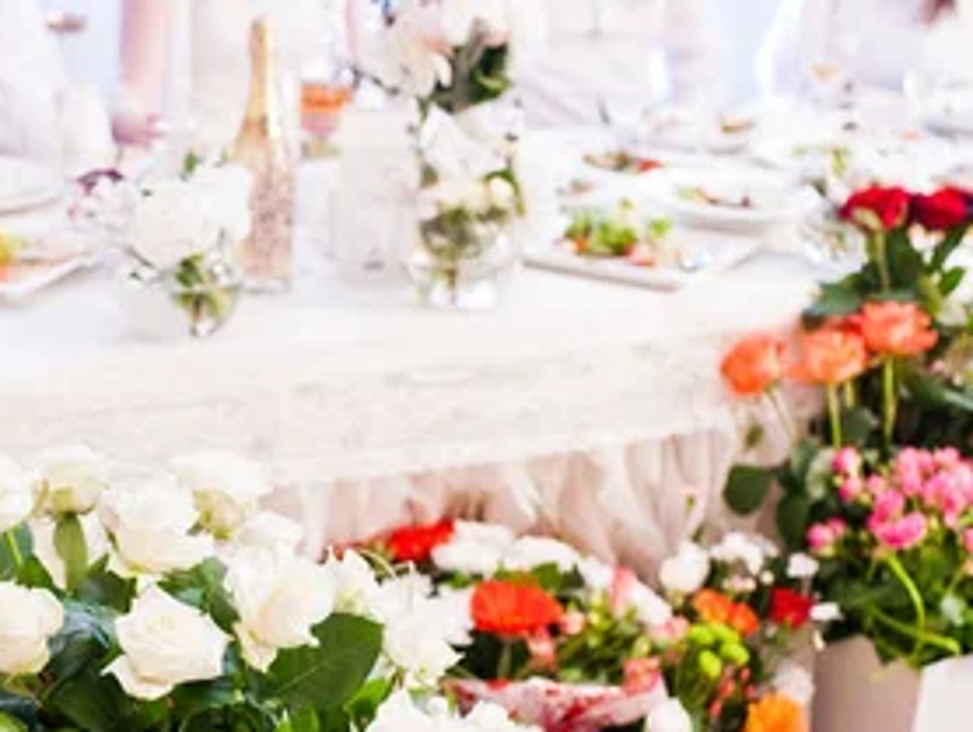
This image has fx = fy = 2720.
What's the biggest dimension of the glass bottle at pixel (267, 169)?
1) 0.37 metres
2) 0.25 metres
2)
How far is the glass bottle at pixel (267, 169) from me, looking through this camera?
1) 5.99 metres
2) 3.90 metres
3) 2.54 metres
3)
